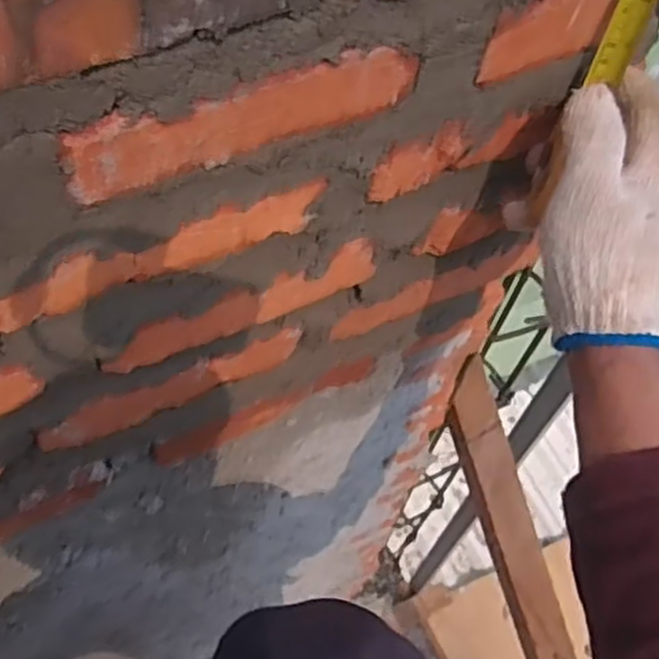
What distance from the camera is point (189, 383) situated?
48.3 cm

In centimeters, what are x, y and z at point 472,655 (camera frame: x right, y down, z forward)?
(46.2, 108.6, 258.4)

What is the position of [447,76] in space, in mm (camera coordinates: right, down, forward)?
(60, -130, 362)

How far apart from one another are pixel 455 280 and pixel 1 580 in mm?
434

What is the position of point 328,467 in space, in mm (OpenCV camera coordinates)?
(-5, 141, 754)

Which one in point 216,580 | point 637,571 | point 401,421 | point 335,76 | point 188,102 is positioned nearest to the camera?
point 188,102

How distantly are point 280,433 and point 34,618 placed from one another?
324 mm

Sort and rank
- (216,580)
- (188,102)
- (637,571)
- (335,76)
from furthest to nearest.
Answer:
(216,580) → (637,571) → (335,76) → (188,102)

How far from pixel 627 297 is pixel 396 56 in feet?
0.542

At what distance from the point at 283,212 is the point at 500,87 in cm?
13.7

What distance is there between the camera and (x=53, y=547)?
57.1cm

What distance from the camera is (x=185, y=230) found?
0.354 meters

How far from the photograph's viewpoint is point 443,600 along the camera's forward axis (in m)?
1.966

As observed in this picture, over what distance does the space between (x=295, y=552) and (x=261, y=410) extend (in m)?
0.460

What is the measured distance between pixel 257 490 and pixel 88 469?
212 millimetres

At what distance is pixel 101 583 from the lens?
2.306 feet

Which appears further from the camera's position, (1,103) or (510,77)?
(510,77)

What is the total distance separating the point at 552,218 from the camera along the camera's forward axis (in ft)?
1.252

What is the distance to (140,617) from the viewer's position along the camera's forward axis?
0.855 metres

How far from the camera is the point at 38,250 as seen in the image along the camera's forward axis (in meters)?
0.315

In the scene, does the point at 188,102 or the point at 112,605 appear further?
the point at 112,605

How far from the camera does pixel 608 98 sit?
14.97 inches

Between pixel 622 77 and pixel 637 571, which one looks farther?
pixel 622 77
